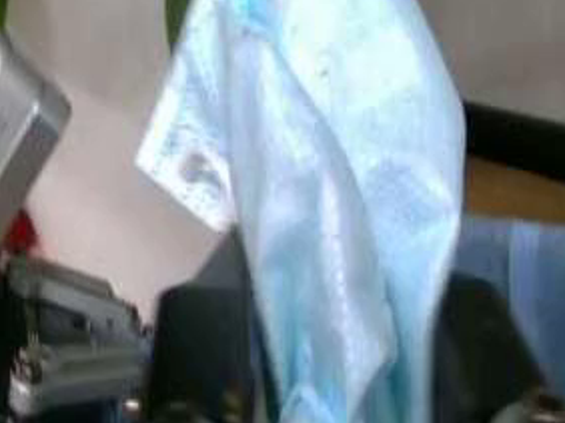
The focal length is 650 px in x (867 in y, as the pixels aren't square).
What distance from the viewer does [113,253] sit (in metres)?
0.715

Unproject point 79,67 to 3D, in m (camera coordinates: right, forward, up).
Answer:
(-0.197, 0.616, 0.104)

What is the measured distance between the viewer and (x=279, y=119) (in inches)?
4.47

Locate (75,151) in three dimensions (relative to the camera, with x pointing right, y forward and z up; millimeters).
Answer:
(-217, 662, 46)

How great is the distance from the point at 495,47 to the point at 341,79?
2.717 feet

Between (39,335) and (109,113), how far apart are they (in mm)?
481

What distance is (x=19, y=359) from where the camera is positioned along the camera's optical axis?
0.166 meters

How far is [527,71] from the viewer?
34.02 inches

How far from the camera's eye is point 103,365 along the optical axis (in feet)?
0.594

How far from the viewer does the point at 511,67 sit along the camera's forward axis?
2.881 ft

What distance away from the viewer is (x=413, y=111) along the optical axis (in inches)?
4.51

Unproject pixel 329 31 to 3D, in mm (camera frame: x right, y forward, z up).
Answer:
(8, 118, 24)

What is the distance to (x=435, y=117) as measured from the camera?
0.378 ft

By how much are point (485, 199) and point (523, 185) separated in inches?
2.10

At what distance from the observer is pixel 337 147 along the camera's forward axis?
4.53 inches
